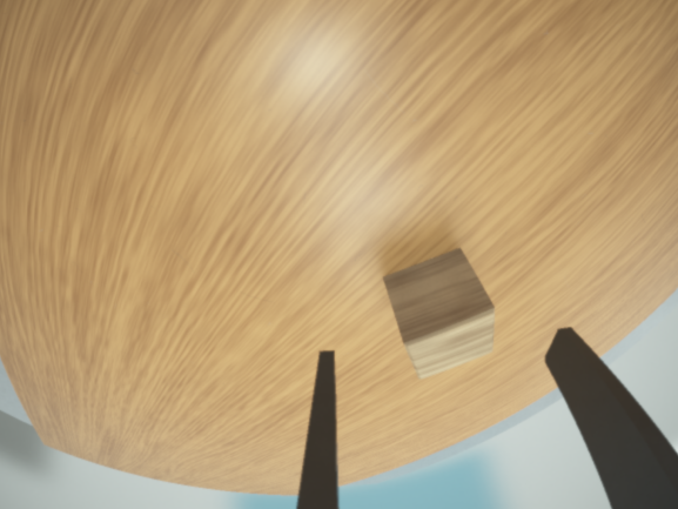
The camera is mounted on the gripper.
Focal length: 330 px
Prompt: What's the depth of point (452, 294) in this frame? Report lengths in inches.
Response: approximately 5.7 in

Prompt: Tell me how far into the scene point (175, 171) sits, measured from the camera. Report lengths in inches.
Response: approximately 4.5 in

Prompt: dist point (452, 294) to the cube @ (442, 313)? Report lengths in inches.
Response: approximately 0.4 in

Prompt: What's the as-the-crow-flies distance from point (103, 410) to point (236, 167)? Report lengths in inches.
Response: approximately 12.9 in

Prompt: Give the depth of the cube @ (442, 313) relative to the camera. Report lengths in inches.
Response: approximately 5.5 in

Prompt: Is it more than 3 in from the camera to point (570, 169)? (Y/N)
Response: Y

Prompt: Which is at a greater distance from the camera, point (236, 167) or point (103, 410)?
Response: point (103, 410)

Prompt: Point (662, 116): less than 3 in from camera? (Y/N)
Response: N

